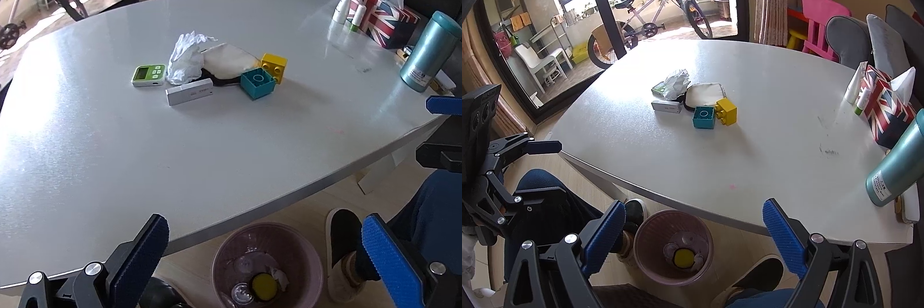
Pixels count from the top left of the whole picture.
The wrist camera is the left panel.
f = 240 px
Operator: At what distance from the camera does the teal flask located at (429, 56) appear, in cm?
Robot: 32.7
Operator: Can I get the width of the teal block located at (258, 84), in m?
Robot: 0.042
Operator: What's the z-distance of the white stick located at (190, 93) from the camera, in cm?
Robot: 26.8
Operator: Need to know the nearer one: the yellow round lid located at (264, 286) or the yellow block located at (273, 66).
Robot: yellow block
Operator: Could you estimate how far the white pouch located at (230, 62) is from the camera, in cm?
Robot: 30.3
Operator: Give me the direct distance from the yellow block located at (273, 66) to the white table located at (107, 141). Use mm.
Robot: 223
